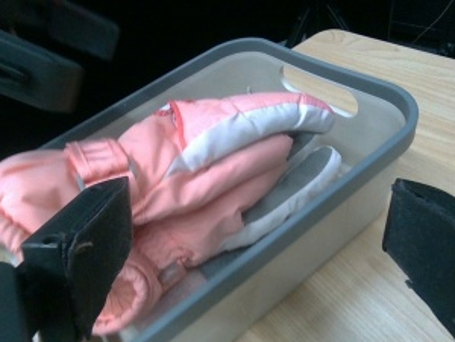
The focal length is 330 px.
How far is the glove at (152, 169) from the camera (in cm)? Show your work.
Actual size ≈ 5.2 cm
Endpoints: (137, 123), (168, 215)
Apparent size = √((168 − 137)² + (215 − 123)²) = 97 px
Depth = focal length × actual size ÷ apparent size = 330 × 5.2 ÷ 97 = 17.7 cm
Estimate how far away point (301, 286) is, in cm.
22.7
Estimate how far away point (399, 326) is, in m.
0.196
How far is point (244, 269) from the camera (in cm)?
15.2
